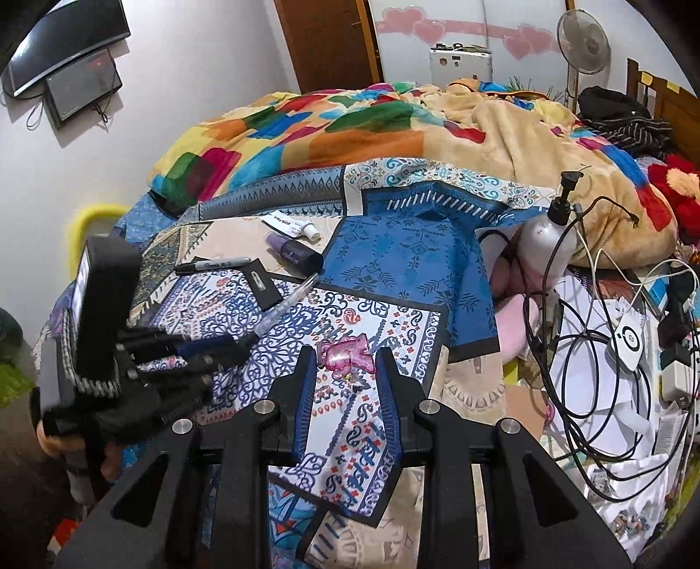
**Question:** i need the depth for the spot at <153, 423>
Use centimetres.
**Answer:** about 10.1 centimetres

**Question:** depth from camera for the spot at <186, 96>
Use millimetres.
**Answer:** about 1118 millimetres

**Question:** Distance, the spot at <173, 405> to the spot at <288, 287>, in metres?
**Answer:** about 0.162 metres

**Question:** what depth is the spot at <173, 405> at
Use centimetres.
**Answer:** about 11.9 centimetres

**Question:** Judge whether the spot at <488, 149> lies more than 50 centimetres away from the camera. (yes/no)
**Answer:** no

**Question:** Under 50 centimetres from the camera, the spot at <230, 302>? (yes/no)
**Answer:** yes

